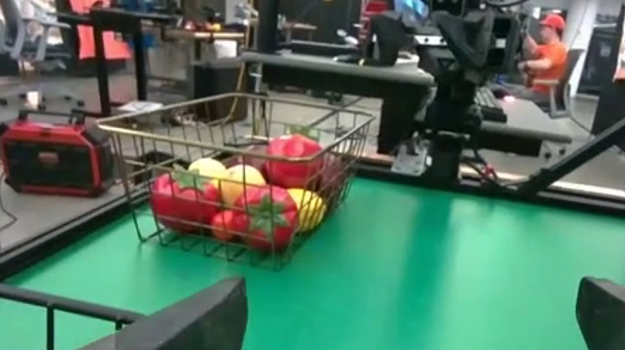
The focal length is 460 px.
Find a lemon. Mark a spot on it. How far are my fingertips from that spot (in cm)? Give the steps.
Where the fingertips would meet: pixel (416, 296), depth ≈ 11.0 cm
Lemon: pixel (308, 203), depth ≈ 52.2 cm
Ahead = object depth - fingertip depth = 52.2 - 11.0 = 41.2 cm
Right of the fingertips ≈ -8.5 cm
Down from the fingertips ≈ -3.5 cm
Straight-line distance = sqrt(ahead^2 + right^2 + down^2) = sqrt(41.2^2 + (-8.5)^2 + (-3.5)^2) = 42.2 cm
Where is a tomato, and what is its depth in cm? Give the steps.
Position in the image: (265, 204)
Opposite edges: (234, 217), (297, 217)
Span in the image = 297 - 234 = 63 px
Physical span ≈ 6.5 cm
Depth = focal length * physical span / span in the image = 460 * 6.5 / 63 = 47.5 cm
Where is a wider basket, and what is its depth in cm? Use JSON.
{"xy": [237, 211], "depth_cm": 46.9}
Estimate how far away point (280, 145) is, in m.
0.541
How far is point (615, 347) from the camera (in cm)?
9.3
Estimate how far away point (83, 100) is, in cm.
404.7
